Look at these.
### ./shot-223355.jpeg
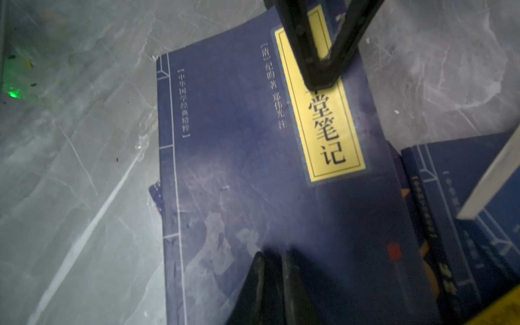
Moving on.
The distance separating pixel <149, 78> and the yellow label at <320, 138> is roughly 146 millimetres.
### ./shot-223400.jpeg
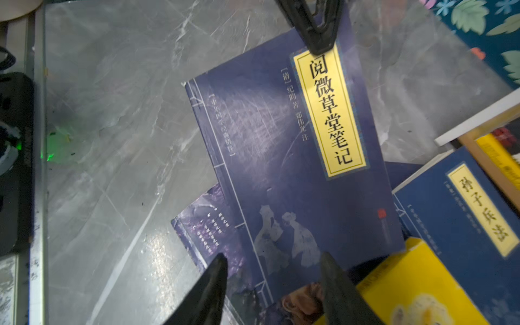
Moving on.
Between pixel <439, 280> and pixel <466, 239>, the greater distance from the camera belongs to pixel <466, 239>.
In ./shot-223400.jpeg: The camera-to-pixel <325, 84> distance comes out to 138 millimetres.
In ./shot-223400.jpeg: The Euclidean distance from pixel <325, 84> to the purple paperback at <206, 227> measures 158 millimetres.
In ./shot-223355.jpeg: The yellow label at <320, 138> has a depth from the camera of 103 millimetres.
